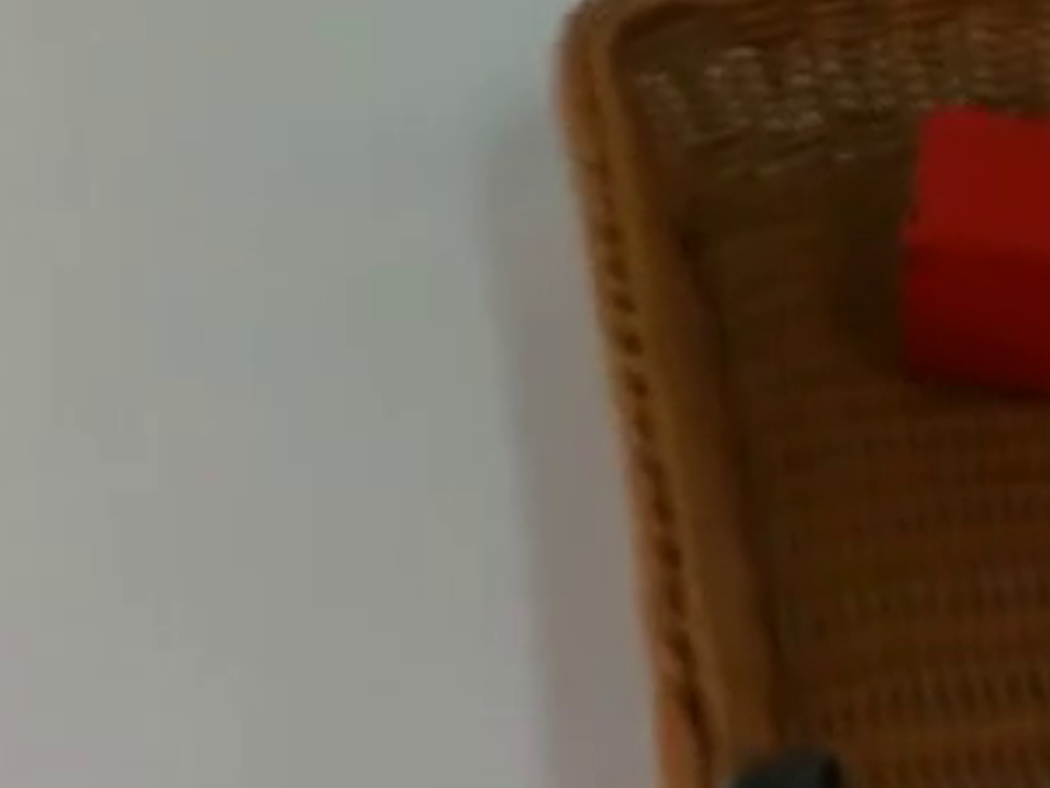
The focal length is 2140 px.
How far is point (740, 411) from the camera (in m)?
0.546
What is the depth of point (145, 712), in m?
0.501
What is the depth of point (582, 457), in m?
0.552
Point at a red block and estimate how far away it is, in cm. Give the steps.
Location: (1009, 232)
Edges: (990, 388), (1023, 120)
Span in pixels = sqrt((1023 - 990)^2 + (388 - 120)^2) = 270 px
Actual span: about 6.8 cm
Distance = focal length * actual span / span in pixels = 2140 * 6.8 / 270 = 53.9 cm
